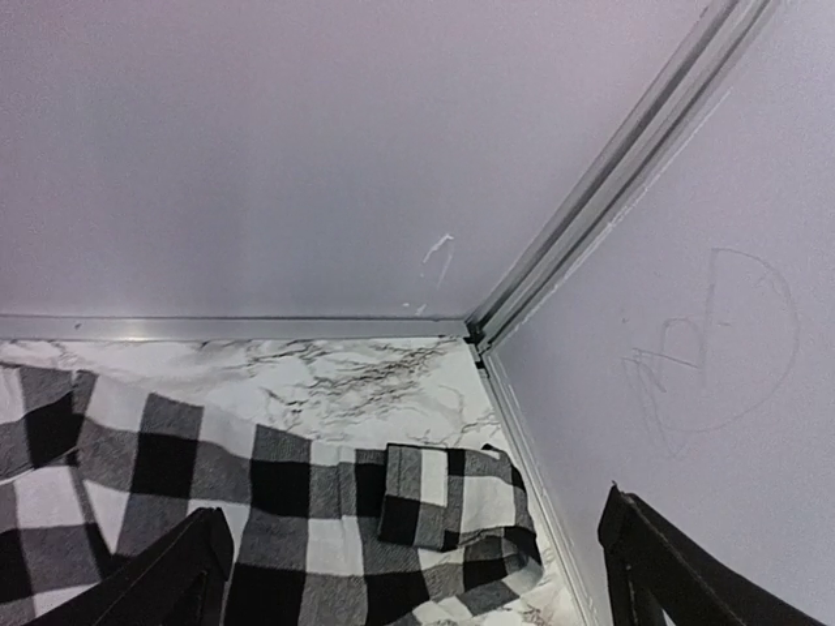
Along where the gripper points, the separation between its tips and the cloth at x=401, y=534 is 11.4 centimeters.
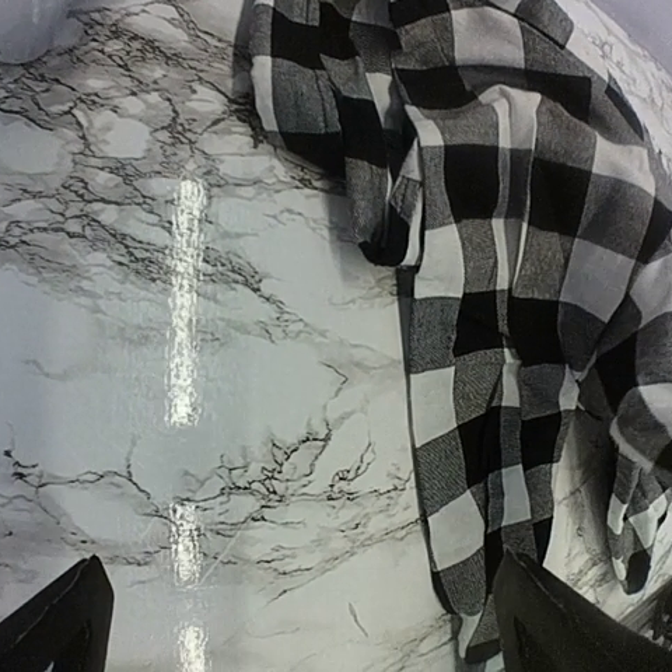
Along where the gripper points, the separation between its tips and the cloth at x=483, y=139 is 17.2 centimeters.
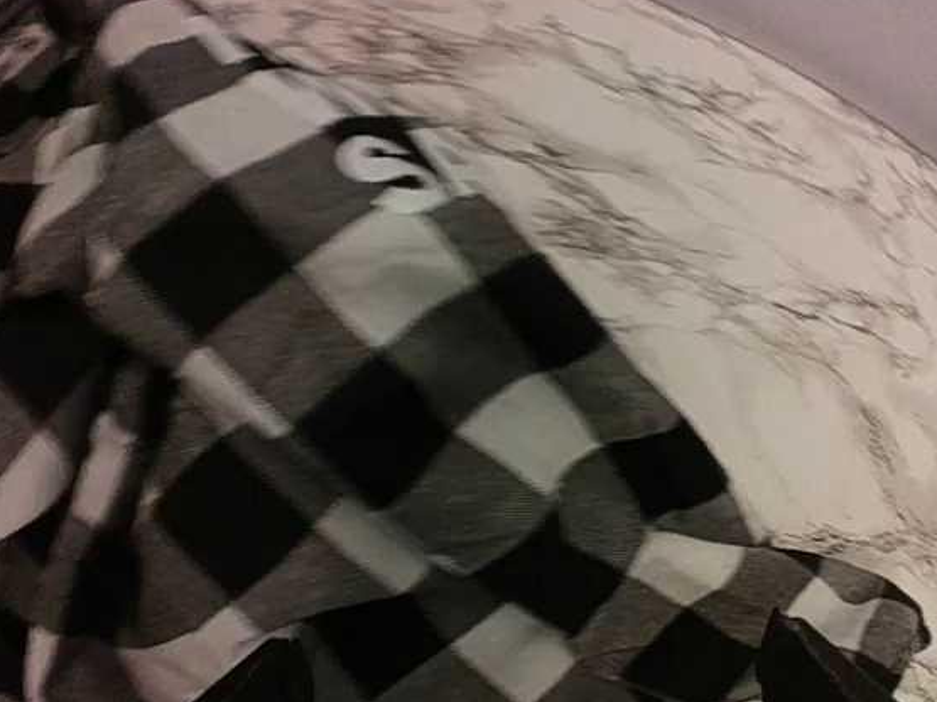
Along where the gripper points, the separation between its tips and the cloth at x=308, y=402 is 7.8 centimeters.
